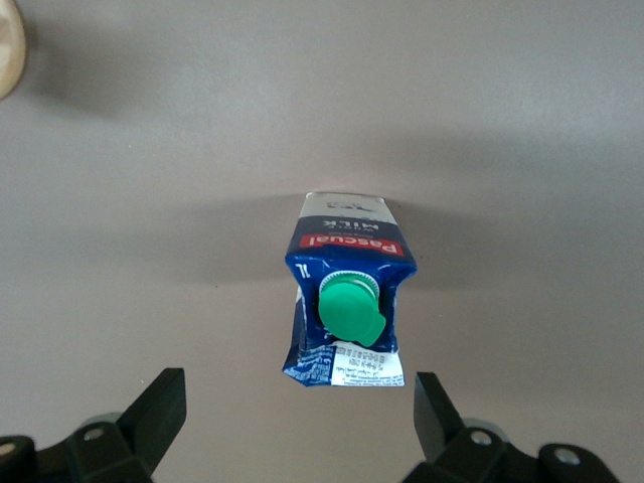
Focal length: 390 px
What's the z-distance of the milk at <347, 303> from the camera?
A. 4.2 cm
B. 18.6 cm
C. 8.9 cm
B.
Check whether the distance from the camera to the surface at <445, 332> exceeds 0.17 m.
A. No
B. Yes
B.
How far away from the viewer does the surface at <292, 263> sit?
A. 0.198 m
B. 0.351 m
A.
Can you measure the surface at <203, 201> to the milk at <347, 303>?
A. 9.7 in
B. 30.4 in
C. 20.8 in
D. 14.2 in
A.
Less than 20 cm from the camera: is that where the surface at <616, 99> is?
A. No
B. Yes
A.
